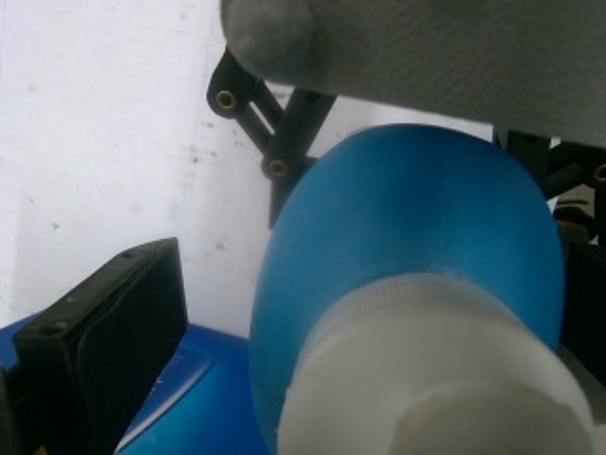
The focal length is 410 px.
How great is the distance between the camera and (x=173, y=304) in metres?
0.098

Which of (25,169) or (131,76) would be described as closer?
(131,76)

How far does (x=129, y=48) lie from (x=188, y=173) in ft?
0.367

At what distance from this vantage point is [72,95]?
36.3 centimetres

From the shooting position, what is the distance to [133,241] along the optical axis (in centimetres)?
38.0

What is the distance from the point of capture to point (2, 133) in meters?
0.380

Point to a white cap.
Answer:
(432, 380)

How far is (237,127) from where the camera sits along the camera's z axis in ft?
1.130

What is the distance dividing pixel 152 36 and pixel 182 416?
29.0 cm

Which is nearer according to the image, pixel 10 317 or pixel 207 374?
pixel 207 374

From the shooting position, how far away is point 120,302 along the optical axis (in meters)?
0.077

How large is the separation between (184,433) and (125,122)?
0.253 metres

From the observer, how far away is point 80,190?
1.242ft

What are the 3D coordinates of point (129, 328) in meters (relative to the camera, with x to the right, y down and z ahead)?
(-0.033, 0.019, 0.080)

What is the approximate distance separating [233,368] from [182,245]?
118 millimetres

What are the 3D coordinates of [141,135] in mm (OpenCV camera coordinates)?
(-138, -79, 360)

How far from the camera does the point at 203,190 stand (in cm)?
36.0

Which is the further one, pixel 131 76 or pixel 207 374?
pixel 131 76
